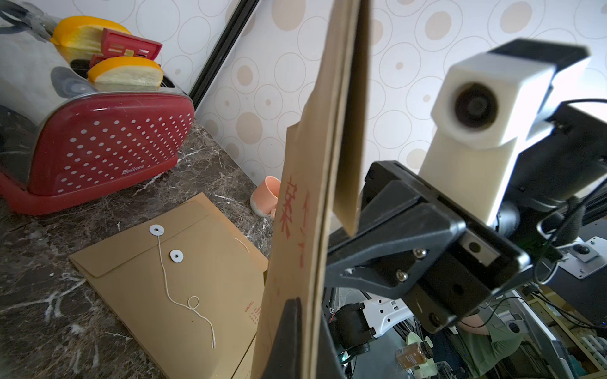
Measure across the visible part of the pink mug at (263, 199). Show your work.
Actual size ≈ 11.5 cm
Endpoints: (261, 216), (267, 176)
Size in the image = √((267 - 261)² + (216 - 176)²) = 40 px
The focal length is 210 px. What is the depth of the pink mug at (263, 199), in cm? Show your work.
Distance = focal length × actual size / size in the image = 210 × 11.5 / 40 = 60.4 cm
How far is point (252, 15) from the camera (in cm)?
65.3
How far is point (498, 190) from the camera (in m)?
0.113
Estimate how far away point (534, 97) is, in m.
0.086
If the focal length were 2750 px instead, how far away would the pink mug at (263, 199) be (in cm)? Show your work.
Distance = focal length × actual size / size in the image = 2750 × 11.5 / 40 = 790.6 cm
